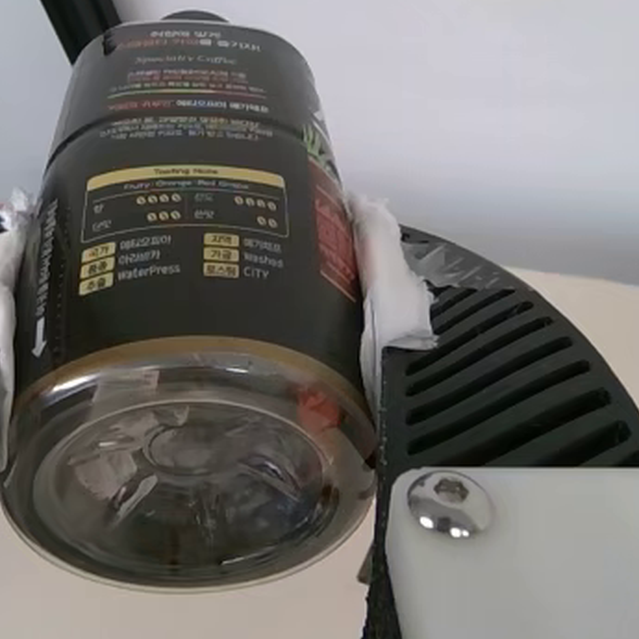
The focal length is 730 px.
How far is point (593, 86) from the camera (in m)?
0.446
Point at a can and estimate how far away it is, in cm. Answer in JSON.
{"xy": [193, 436], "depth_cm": 9.6}
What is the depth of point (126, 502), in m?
0.103
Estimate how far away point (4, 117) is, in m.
0.805
